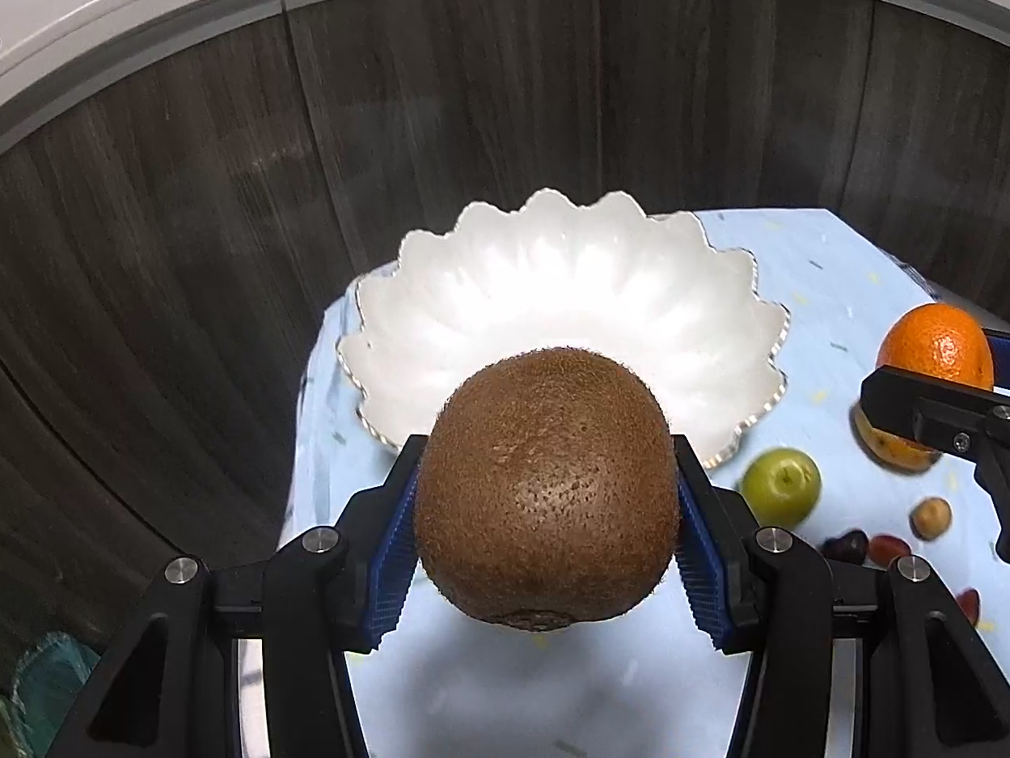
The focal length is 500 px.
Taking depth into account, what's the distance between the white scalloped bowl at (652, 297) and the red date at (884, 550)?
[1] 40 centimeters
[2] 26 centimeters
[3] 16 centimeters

2

